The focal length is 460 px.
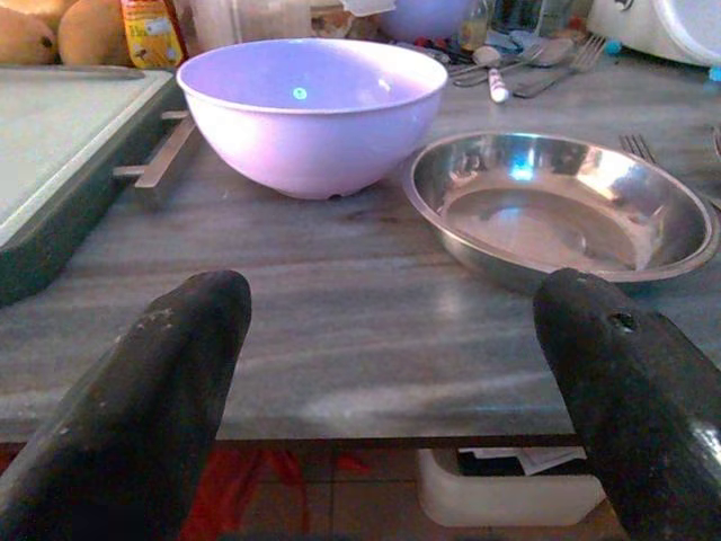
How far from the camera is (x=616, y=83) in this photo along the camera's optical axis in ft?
1.542

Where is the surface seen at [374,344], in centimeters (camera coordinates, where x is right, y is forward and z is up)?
(0.3, 17.6, -2.7)

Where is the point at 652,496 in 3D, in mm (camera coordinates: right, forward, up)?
(40, 65, -31)

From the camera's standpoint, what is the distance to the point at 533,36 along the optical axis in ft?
1.880

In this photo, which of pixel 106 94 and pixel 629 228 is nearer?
pixel 629 228

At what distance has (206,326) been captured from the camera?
0.258 feet

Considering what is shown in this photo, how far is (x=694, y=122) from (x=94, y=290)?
1.515 ft

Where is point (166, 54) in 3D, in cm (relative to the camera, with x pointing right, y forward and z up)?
(-18.0, 40.7, 19.7)

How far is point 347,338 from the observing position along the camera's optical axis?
0.584 feet

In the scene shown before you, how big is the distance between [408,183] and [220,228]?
0.099 meters

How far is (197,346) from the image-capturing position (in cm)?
7.4

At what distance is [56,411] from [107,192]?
22.0 cm

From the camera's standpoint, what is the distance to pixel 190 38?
413 millimetres

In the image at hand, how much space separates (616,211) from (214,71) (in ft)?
0.779

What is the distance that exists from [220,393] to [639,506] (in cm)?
7.0

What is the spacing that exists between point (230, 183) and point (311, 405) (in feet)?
0.542

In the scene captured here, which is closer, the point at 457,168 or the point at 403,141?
the point at 403,141

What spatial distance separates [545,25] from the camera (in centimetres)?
62.2

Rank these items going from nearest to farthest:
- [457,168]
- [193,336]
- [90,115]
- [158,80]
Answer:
[193,336], [457,168], [90,115], [158,80]

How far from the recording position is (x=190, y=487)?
7.2cm

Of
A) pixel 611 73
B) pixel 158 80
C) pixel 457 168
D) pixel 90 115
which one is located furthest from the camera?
pixel 611 73

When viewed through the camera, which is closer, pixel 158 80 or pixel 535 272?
pixel 535 272

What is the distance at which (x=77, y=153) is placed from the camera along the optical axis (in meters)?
0.255
